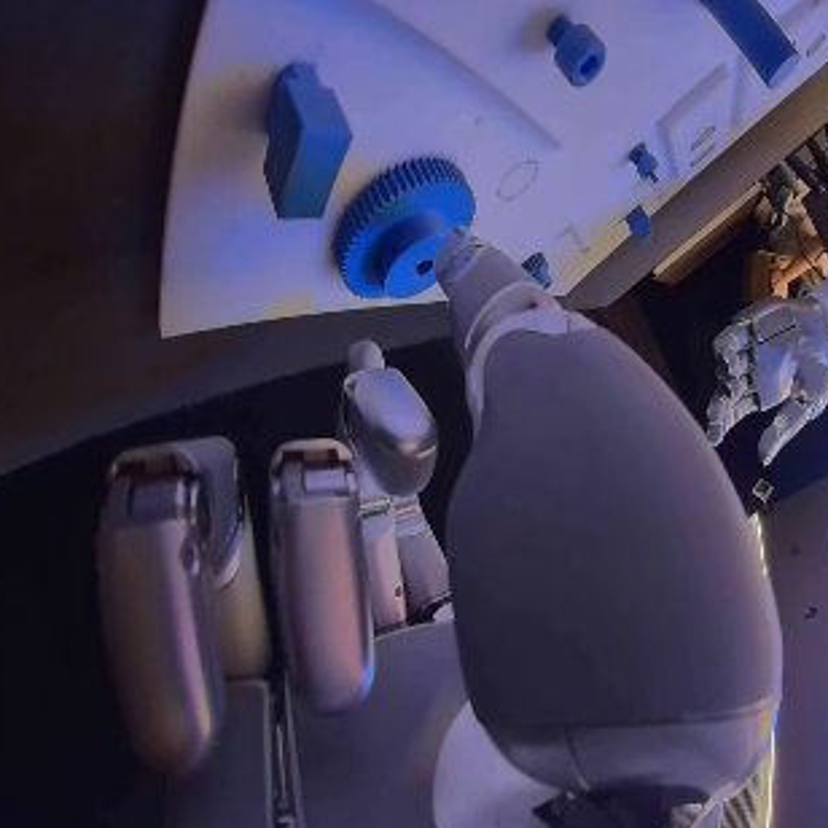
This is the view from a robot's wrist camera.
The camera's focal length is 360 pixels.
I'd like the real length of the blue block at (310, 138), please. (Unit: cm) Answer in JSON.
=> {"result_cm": 3.2}
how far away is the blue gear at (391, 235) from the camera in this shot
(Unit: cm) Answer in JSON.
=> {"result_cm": 12.9}
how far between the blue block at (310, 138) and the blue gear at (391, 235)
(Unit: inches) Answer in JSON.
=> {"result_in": 2.6}
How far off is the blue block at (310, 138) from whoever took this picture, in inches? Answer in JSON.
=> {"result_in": 2.5}
